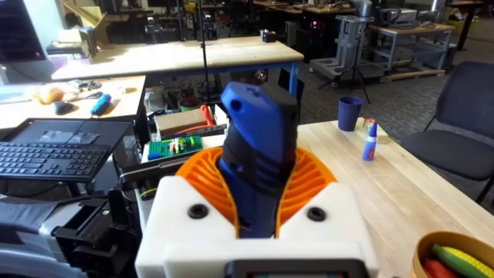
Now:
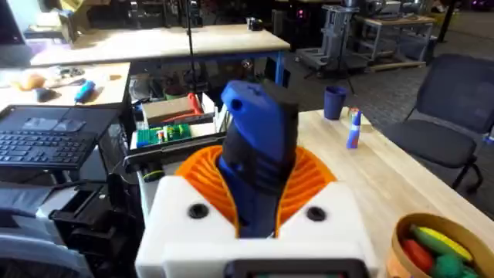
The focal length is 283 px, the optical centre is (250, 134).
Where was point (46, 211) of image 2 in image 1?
[49, 227]
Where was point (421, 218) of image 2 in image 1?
[445, 237]
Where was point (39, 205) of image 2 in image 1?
[43, 221]
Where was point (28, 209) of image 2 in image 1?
[31, 225]
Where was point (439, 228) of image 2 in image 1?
[464, 248]
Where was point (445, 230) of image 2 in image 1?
[470, 250]
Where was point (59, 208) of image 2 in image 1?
[62, 224]
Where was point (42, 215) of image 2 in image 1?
[44, 232]
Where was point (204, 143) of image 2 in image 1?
hidden
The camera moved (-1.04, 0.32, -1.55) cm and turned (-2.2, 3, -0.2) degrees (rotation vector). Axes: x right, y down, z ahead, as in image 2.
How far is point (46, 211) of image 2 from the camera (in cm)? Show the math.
Match in image 1: (49, 227)
Lens distortion: small
Corrected for the turn = (49, 227) rotated by (2.2, -3, 0.2) degrees = (28, 218)
Shift in x = 28 - 46 = -18 px
Pixels from centre = 28 - 250 = -222 px
Depth = (focal length · move right - pixels from centre · move ahead) / shift = (283 · (-1.04) - (-222) · (-1.55)) / (-18) = (-294.32 - 344.1) / (-18) = -638.42 / (-18) = 35.5 cm
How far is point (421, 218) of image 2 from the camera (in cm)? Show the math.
Match in image 1: (445, 237)
Lens distortion: small
Corrected for the turn = (445, 237) rotated by (2.2, -3, 0.2) degrees = (421, 222)
Shift in y = 222 - 218 = 4 px, too small to triangulate
Estimated depth ≈ 51.4 cm
